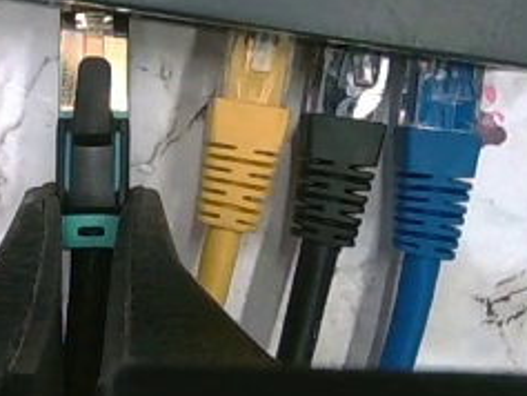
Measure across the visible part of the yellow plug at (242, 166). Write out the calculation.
Actual span ≈ 1.2 cm
Edges: (203, 163), (274, 170)
Span in the image = √((274 − 203)² + (170 − 163)²) = 71 px
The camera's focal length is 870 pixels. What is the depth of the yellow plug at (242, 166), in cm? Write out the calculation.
Distance from the camera = focal length × actual span ÷ span in the image = 870 × 1.2 ÷ 71 = 14.7 cm
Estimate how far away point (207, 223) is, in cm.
15.3
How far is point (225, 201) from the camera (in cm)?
15.1
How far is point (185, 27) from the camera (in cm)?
16.3
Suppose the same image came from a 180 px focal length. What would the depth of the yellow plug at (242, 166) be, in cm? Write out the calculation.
Distance from the camera = focal length × actual span ÷ span in the image = 180 × 1.2 ÷ 71 = 3.0 cm
